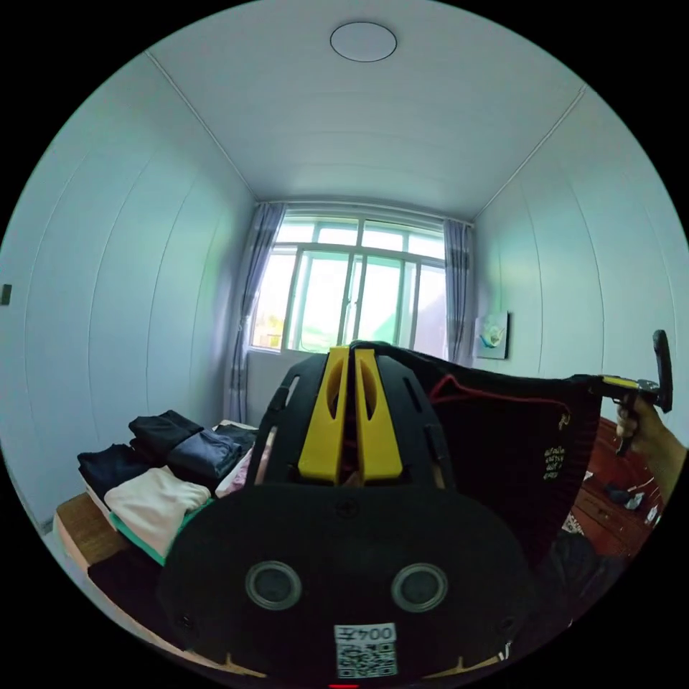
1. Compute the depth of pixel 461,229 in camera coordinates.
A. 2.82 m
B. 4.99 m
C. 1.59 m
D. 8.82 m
A
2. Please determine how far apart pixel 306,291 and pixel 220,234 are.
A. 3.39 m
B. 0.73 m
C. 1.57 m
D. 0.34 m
C
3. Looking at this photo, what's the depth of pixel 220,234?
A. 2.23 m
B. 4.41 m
A
